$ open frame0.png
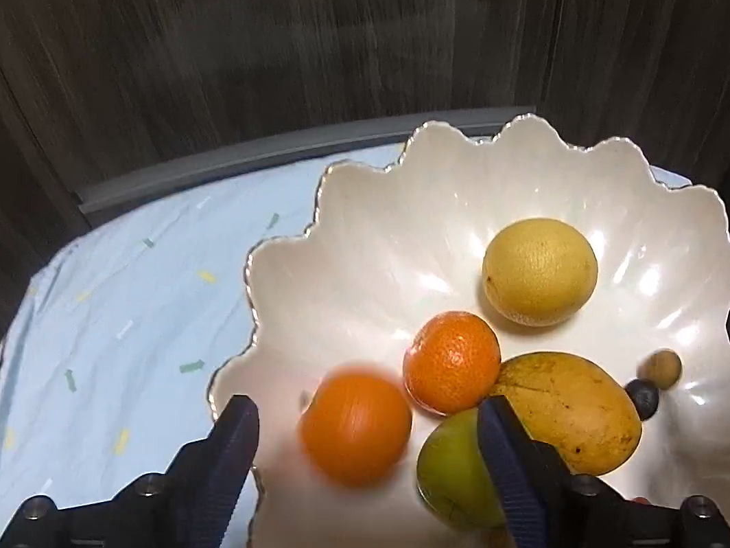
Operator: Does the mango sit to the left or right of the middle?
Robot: right
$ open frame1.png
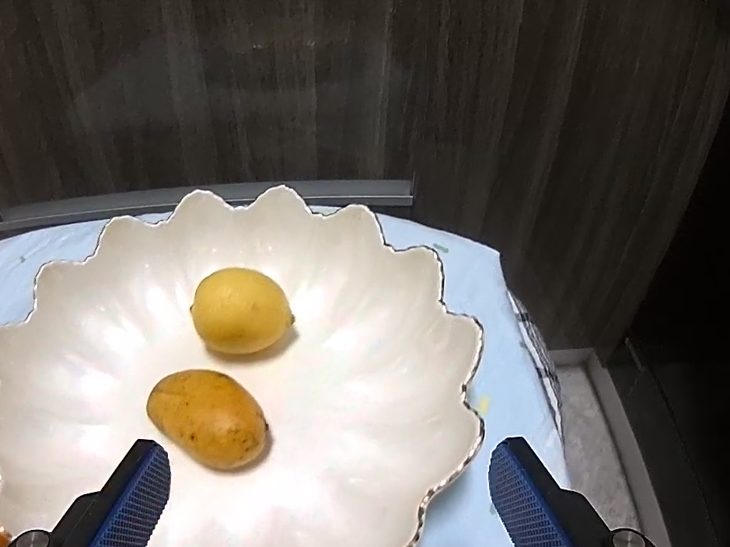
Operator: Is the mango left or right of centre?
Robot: left
